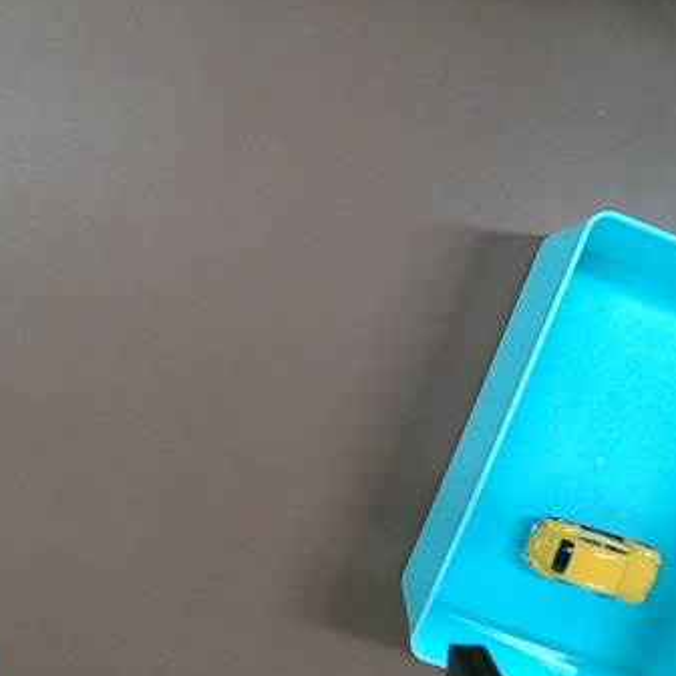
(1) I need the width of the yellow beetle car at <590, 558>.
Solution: around 43 mm
